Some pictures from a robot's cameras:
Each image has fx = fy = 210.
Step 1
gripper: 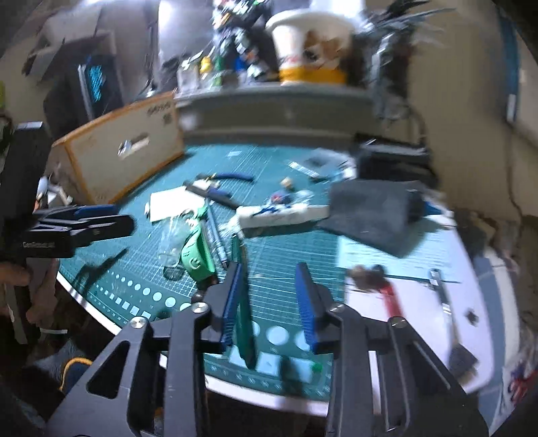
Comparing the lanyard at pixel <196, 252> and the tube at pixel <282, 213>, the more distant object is the tube.
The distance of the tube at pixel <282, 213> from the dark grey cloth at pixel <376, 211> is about 10.8 centimetres.
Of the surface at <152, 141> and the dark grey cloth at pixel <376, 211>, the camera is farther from the surface at <152, 141>.
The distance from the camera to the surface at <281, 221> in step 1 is 23.4 centimetres.
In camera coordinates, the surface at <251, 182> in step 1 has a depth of 32.9 centimetres.
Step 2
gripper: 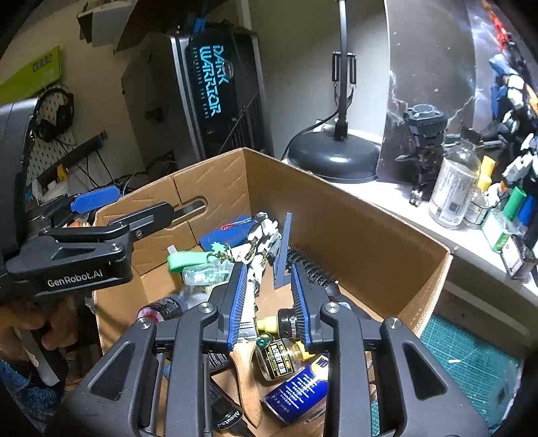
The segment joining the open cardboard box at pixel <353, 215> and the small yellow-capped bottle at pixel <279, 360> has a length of 17.4 centimetres.
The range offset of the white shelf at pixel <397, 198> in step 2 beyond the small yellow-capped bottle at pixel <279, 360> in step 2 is 4.4 centimetres.
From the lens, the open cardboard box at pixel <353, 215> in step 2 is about 21.5 centimetres away.
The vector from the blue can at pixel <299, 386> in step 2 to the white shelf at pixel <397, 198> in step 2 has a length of 23.9 centimetres.
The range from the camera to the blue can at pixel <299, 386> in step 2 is 15.1 centimetres.
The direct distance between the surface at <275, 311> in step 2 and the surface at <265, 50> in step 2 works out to 52.0 centimetres.
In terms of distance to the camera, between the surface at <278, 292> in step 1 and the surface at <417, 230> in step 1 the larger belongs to the surface at <417, 230> in step 1.
